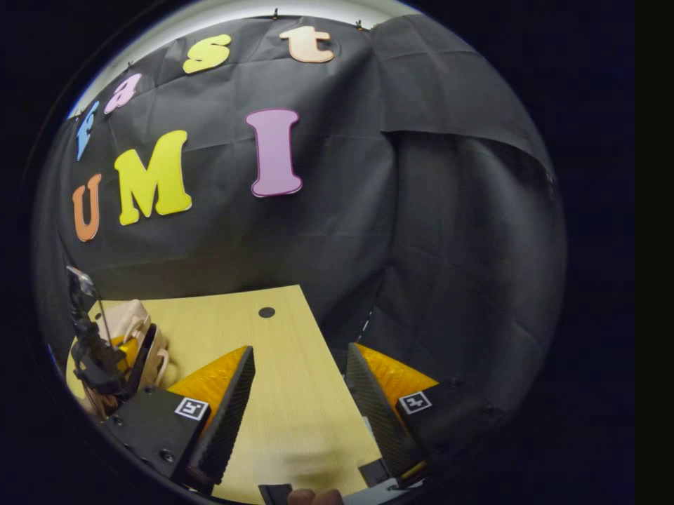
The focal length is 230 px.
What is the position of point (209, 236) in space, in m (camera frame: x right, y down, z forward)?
(-0.419, -0.072, 0.687)

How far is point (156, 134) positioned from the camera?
49.1cm

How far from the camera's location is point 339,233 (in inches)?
33.36

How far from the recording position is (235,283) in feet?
2.571

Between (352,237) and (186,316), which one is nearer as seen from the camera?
(186,316)

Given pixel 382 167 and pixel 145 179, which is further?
pixel 382 167

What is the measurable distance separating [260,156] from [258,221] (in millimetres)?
244

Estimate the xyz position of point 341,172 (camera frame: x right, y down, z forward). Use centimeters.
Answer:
(2.6, -31.9, 76.6)

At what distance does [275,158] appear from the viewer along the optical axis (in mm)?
661

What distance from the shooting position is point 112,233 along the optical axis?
52.7cm

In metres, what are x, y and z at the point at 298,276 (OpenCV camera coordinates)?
(-0.144, 0.101, 0.855)

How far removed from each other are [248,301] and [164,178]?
22.49 inches

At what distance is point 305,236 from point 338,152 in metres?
0.357

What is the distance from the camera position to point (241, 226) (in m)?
0.713

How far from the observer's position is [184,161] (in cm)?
56.7

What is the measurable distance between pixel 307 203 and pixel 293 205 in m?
0.049

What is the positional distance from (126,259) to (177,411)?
2.894 ft

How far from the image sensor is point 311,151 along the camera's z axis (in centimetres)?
70.0

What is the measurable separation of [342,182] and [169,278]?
74.6 centimetres

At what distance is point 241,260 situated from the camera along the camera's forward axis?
75.9 centimetres

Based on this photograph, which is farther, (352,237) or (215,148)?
(352,237)
